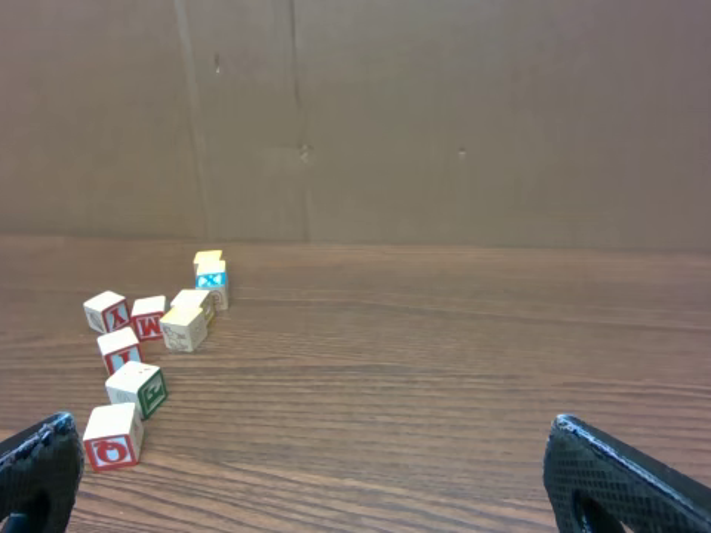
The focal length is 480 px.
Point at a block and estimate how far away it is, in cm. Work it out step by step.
Pixel: (114, 424)
Endpoints: (107, 406), (119, 467)
Size in pixels = √((119 − 107)² + (467 − 406)²) = 62 px
Physical size ≈ 4.1 cm
Depth = focal length × physical size ÷ size in pixels = 480 × 4.1 ÷ 62 = 31.7 cm
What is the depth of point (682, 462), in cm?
29.6
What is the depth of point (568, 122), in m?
0.510
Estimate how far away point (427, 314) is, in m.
0.467
